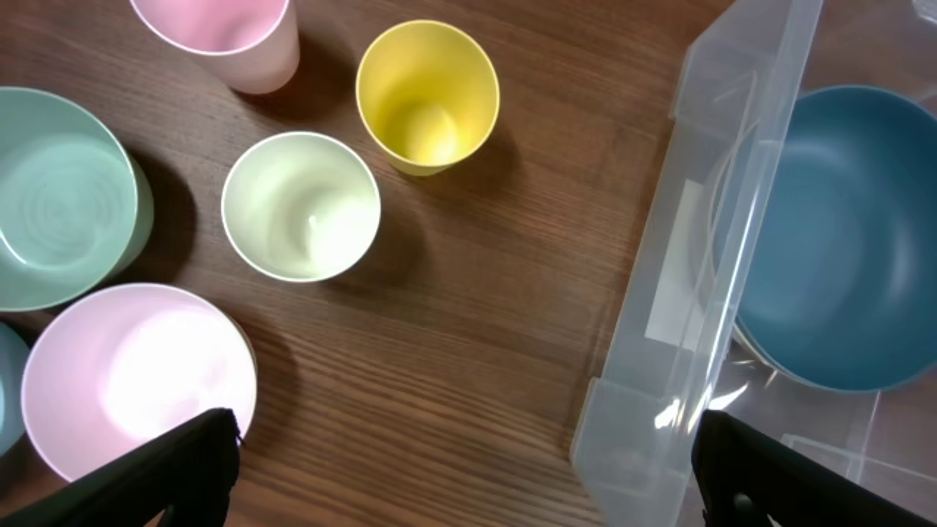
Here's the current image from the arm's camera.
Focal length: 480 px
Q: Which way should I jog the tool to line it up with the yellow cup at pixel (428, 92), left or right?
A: Left.
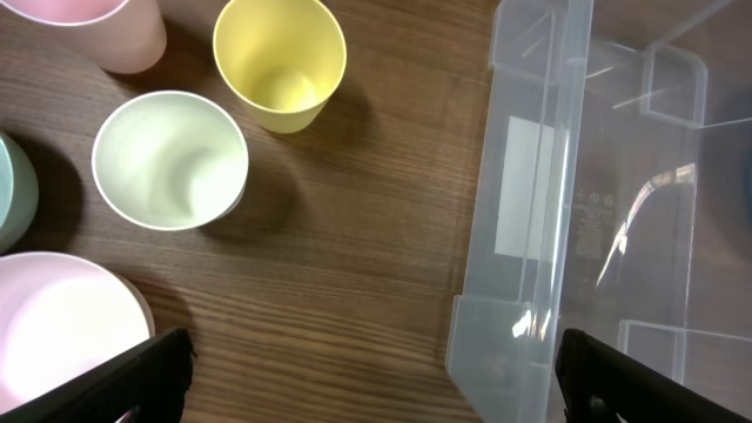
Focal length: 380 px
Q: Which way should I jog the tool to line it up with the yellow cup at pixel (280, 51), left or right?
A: Left.
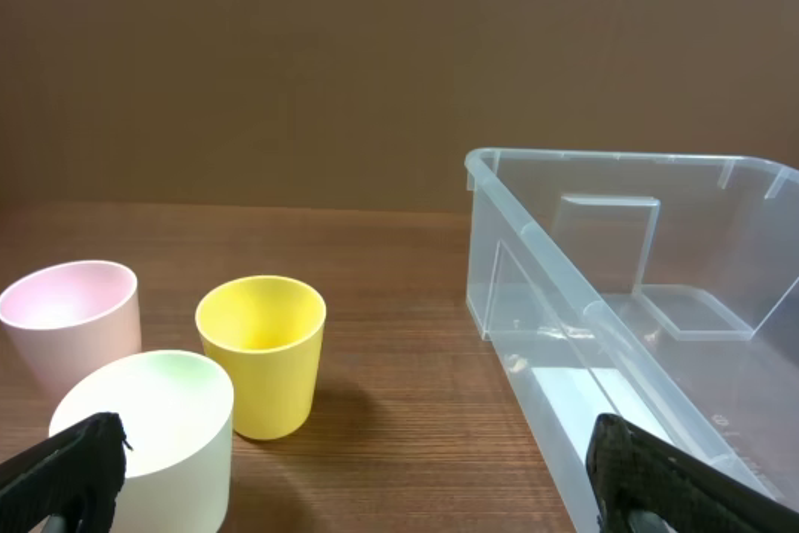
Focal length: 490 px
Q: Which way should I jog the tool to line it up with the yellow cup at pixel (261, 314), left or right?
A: Left.
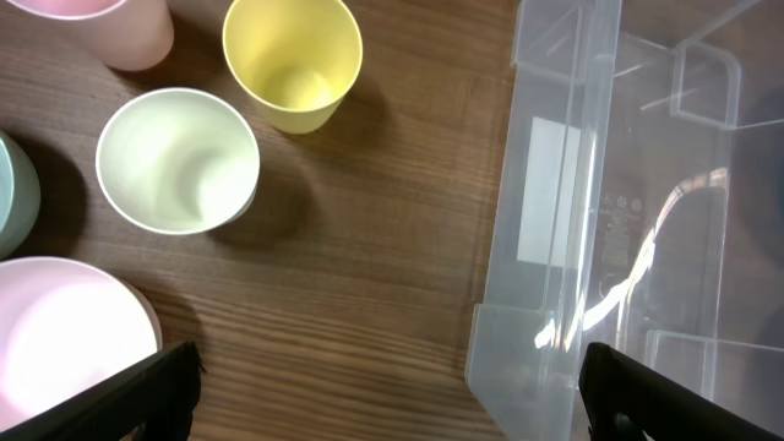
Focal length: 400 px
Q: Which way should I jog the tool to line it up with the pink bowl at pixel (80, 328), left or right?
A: Left.
